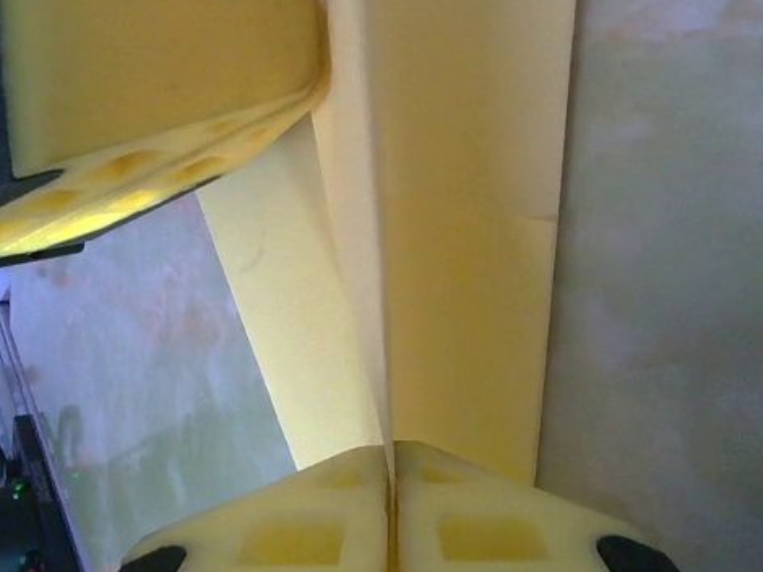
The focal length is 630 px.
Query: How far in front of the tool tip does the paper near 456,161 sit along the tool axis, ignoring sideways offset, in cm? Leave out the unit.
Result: 1.4
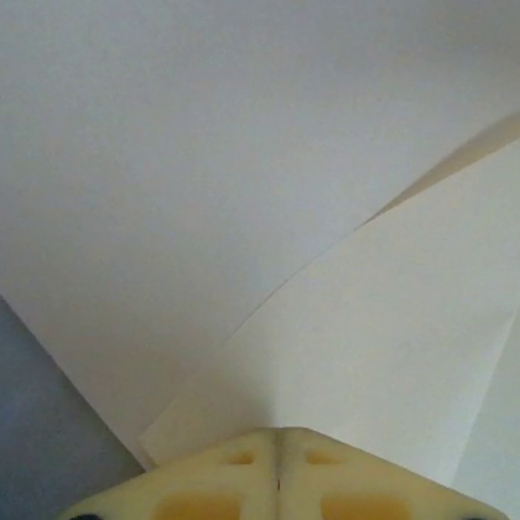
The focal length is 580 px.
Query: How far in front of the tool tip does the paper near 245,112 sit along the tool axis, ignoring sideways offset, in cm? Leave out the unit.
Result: 0.8
